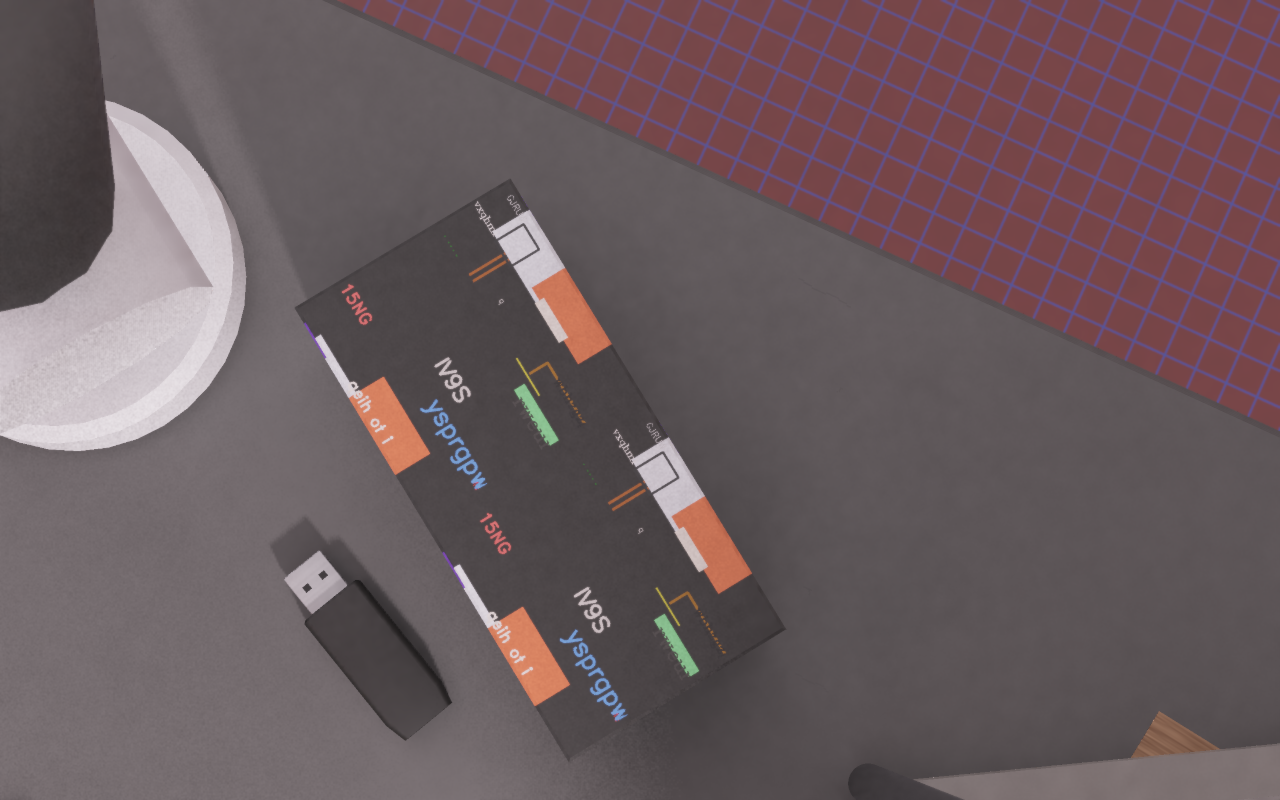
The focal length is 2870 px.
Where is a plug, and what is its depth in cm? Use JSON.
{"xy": [368, 647], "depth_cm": 73.5}
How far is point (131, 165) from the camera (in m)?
0.652
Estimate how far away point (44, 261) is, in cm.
58.9
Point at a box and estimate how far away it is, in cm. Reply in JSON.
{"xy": [540, 469], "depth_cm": 66.9}
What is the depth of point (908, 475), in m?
0.750
